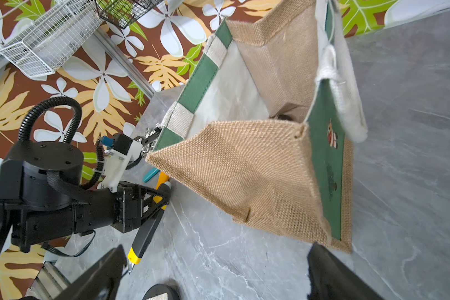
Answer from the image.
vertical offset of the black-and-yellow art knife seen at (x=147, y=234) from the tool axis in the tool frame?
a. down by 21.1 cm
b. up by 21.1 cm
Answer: a
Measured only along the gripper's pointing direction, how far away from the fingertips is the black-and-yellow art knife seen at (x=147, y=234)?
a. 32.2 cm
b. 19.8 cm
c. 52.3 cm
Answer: b
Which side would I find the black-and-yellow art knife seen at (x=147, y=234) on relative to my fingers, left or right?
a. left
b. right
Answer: a
